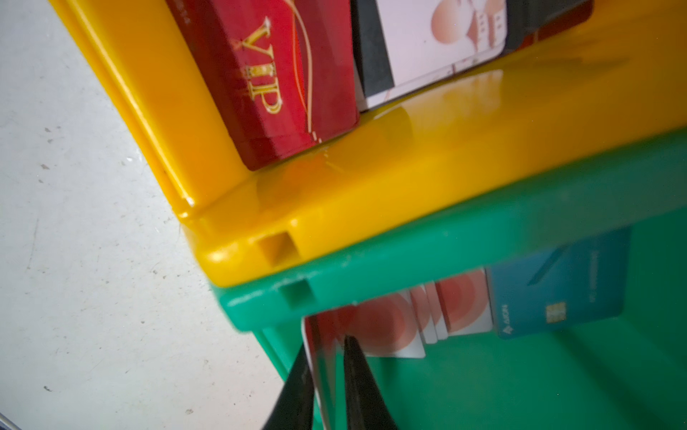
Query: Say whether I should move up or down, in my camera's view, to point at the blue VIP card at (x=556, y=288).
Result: up
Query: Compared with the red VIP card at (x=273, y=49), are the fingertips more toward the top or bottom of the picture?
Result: bottom
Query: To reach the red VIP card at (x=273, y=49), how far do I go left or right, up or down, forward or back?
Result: left 2.0 cm, up 9.8 cm, forward 4.4 cm
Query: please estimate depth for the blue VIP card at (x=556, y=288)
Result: 10.9 cm
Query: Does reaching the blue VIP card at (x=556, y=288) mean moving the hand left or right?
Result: right
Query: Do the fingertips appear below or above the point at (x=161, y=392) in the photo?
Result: above
